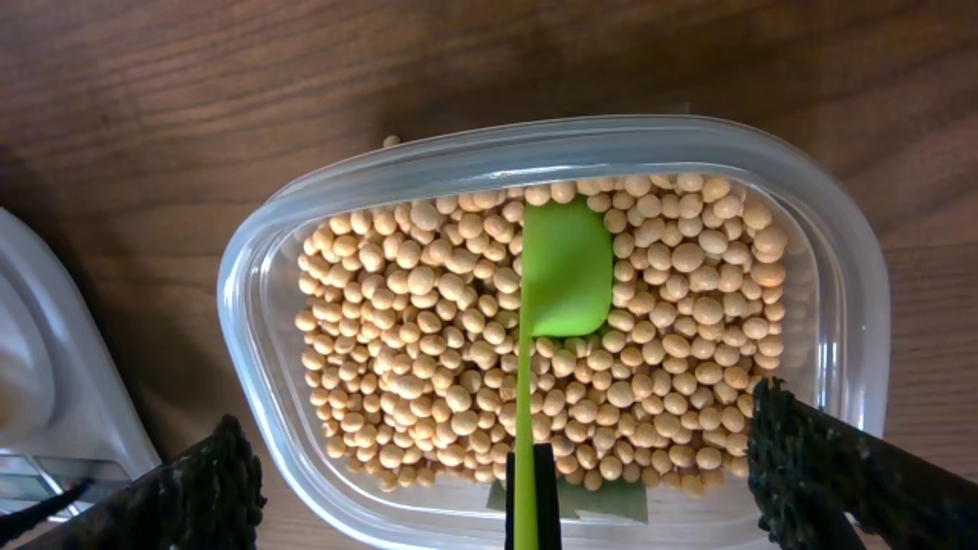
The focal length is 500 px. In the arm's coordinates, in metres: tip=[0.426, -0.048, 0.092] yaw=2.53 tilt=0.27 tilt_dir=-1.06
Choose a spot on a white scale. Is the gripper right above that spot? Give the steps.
White scale: pixel (72, 434)
Spot straight below the gripper: (528, 342)
Offset right in the image: about -0.252 m
Offset up in the image: about -0.104 m
Image right, in the arm's axes = (cos(yaw), sin(yaw)) = (cos(2.53), sin(2.53)) = (-0.819, 0.574)
Image up, in the arm's axes = (-sin(yaw), cos(yaw)) = (-0.574, -0.819)
Move = offset right * image right + offset up * image up = -0.252 * (-0.819, 0.574) + (-0.104) * (-0.574, -0.819) = (0.266, -0.059) m
Target = tip + move = (0.426, -0.048) + (0.266, -0.059) = (0.692, -0.107) m
Distance to move = sqrt(0.266^2 + (-0.059)^2) = 0.272 m
Lined up (within 0.02 m)? 0.272 >= 0.02, so no
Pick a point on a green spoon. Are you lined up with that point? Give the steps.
Green spoon: pixel (569, 257)
Spot straight below the gripper: (528, 342)
Offset right in the image: about 0.010 m
Offset up in the image: about 0.026 m
Image right, in the arm's axes = (cos(yaw), sin(yaw)) = (cos(2.53), sin(2.53)) = (-0.819, 0.574)
Image up, in the arm's axes = (-sin(yaw), cos(yaw)) = (-0.574, -0.819)
Move = offset right * image right + offset up * image up = 0.010 * (-0.819, 0.574) + 0.026 * (-0.574, -0.819) = (-0.023, -0.016) m
Target = tip + move = (0.426, -0.048) + (-0.023, -0.016) = (0.403, -0.064) m
Distance to move = sqrt((-0.023)^2 + (-0.016)^2) = 0.028 m
Lined up (within 0.02 m)? 0.028 >= 0.02, so no
